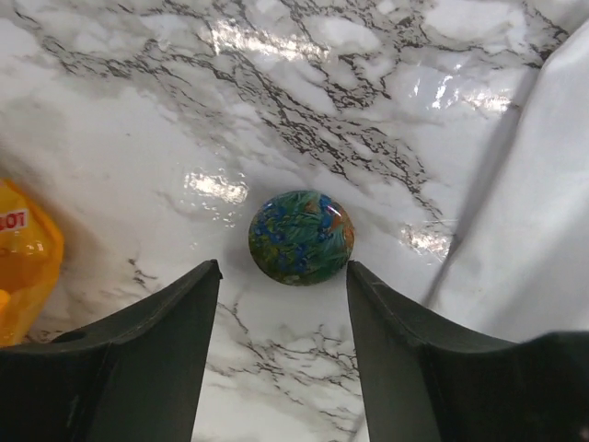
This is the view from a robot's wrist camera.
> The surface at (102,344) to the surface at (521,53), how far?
14.7 centimeters
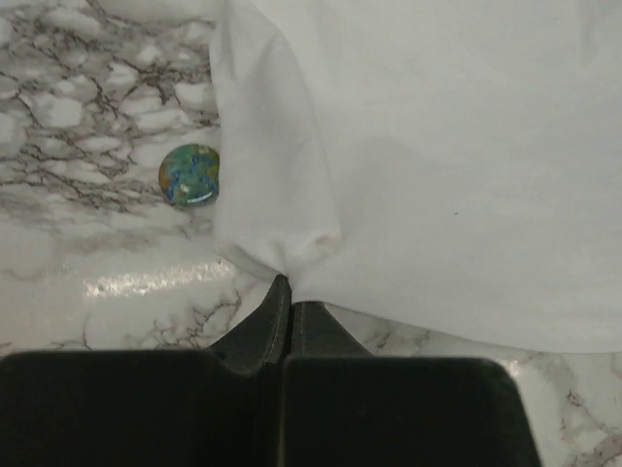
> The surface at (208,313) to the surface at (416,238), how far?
14.1 centimeters
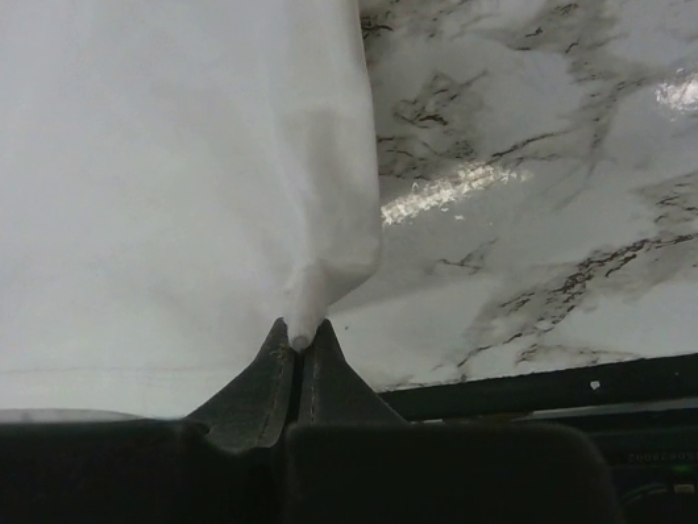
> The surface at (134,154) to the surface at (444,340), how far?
17.1 centimeters
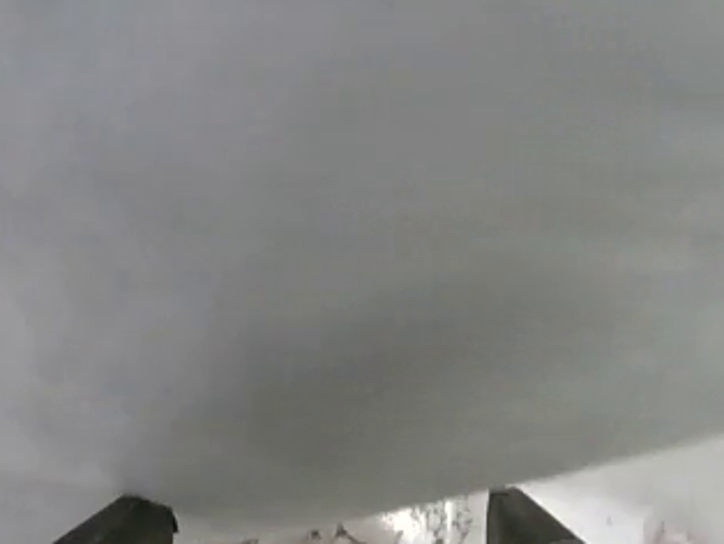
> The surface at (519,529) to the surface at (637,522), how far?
23.1 centimeters
